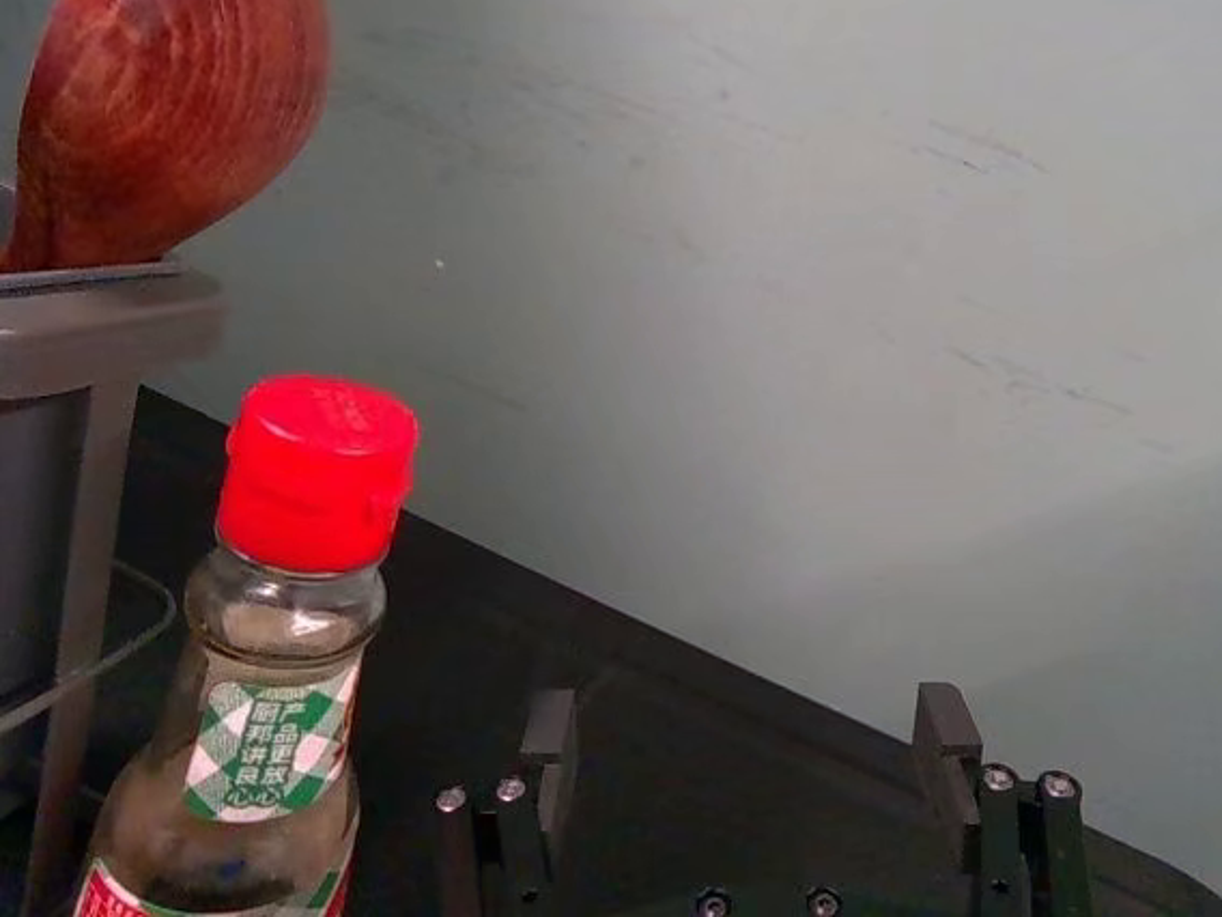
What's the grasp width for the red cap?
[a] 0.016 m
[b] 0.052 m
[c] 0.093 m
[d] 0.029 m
d
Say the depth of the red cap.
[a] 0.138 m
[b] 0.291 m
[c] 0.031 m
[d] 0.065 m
a
